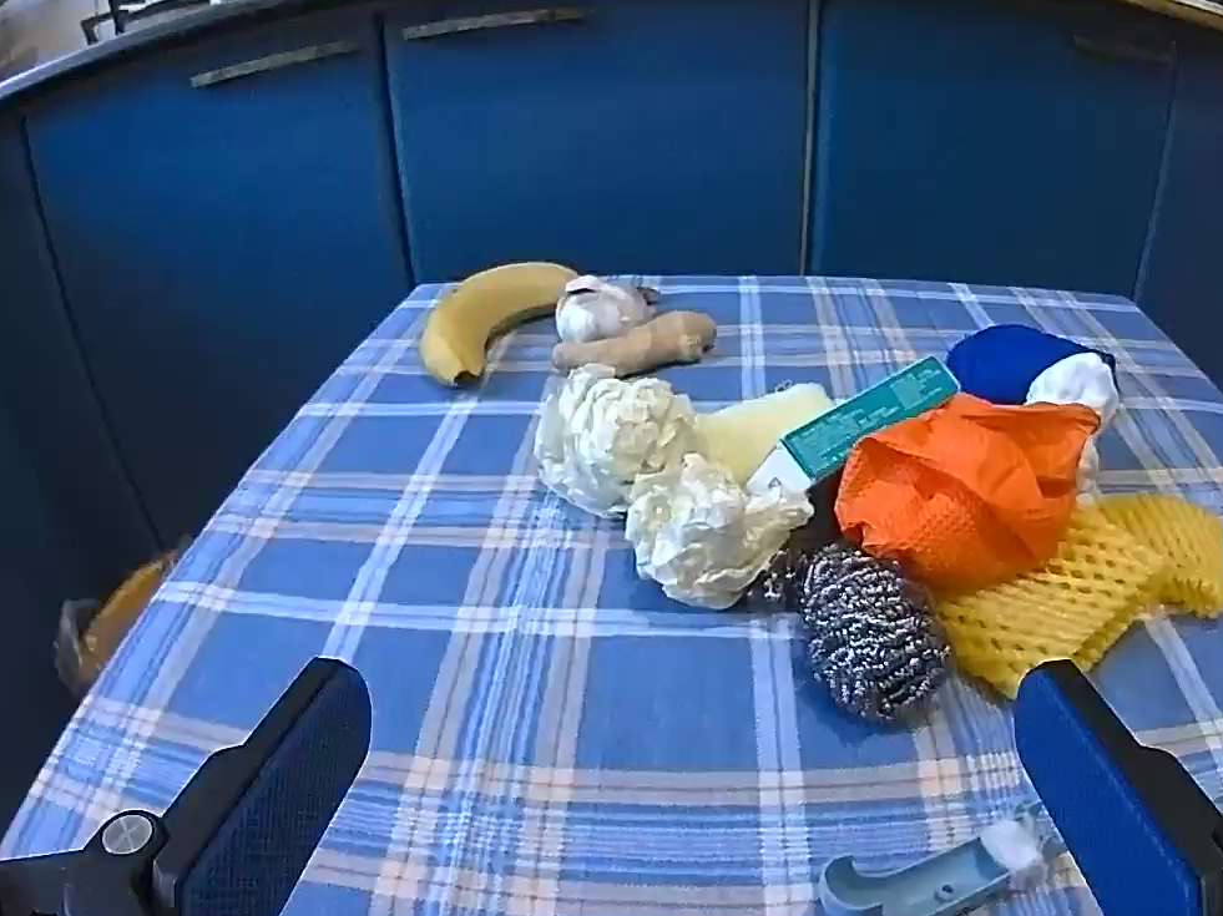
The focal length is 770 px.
If you stuck a marker halfway between the steel scourer and the banana, which side of the marker would the steel scourer be on, left or right? Answer: right
Which direction of camera yaw, right or left, would bring the steel scourer closer to the middle of the image? Answer: right
